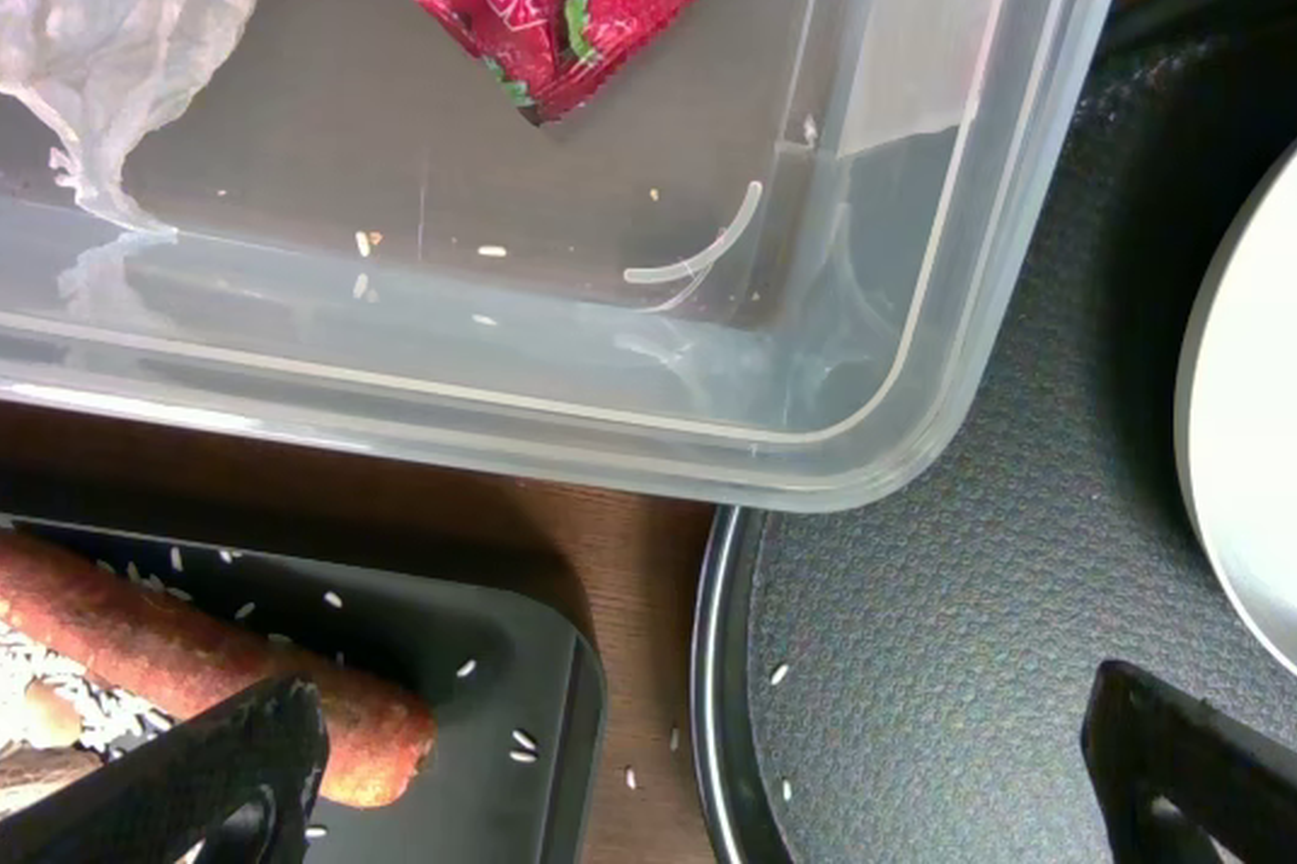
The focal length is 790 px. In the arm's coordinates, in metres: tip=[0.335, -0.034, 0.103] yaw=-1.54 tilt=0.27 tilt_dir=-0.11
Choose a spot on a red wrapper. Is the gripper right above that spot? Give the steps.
Red wrapper: pixel (555, 61)
Spot straight below the gripper: (689, 483)
Gap right in the picture ≈ -0.029 m
Gap up in the picture ≈ 0.096 m
Picture right, in the arm's axes = (cos(yaw), sin(yaw)) = (cos(-1.54), sin(-1.54)) = (0.031, -1.000)
Picture up, in the arm's axes = (-sin(yaw), cos(yaw)) = (1.000, 0.031)
Move = gap right × picture right + gap up × picture up = -0.029 × (0.031, -1.000) + 0.096 × (1.000, 0.031) = (0.095, 0.032) m
New position = tip + move = (0.335, -0.034) + (0.095, 0.032) = (0.430, -0.002) m
Distance to move = √(0.095² + 0.032²) = 0.100 m
Lined up (within 0.02 m)? 0.100 ≥ 0.02, so no
